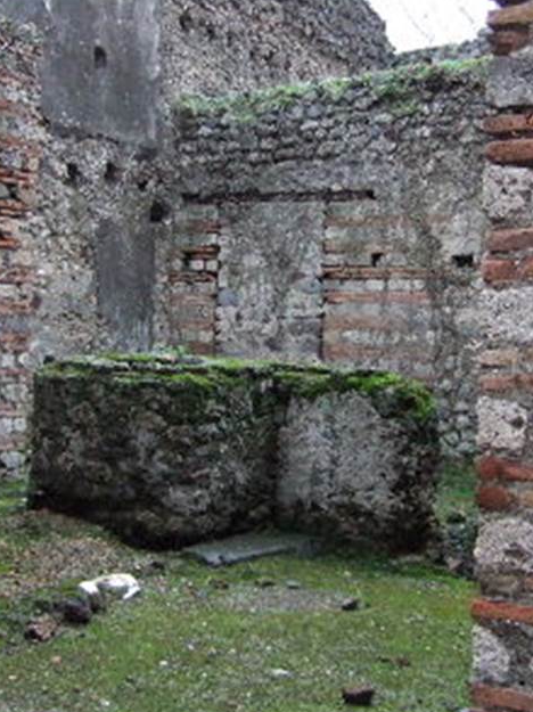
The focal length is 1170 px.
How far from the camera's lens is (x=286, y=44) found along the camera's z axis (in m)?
14.4

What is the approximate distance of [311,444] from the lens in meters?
7.18

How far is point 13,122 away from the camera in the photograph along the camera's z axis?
331 inches

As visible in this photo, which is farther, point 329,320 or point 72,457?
point 329,320

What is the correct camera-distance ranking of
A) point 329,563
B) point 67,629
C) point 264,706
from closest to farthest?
1. point 264,706
2. point 67,629
3. point 329,563

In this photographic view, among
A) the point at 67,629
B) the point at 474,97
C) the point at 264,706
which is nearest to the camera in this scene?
the point at 264,706

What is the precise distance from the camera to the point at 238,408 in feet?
23.1

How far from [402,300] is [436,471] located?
12.4 ft

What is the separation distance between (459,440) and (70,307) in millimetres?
3754

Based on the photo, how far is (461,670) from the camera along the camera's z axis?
16.2ft

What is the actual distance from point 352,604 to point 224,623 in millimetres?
695

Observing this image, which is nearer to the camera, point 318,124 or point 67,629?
point 67,629

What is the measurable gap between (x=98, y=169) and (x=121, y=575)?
5.94m

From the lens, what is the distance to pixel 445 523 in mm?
7729

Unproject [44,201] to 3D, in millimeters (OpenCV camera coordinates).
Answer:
(-1984, -1386, 10342)

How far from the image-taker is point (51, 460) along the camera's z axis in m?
7.12

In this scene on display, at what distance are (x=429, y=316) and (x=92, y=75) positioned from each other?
3926 millimetres

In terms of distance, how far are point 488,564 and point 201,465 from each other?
396 centimetres

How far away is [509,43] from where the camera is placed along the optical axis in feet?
9.39

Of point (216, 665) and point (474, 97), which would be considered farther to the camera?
point (474, 97)

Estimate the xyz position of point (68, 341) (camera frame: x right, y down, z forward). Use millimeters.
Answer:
(-1829, -137, 10766)

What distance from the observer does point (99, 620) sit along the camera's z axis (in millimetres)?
5409

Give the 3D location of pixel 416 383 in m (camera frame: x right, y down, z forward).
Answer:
(0.94, 0.17, 7.42)
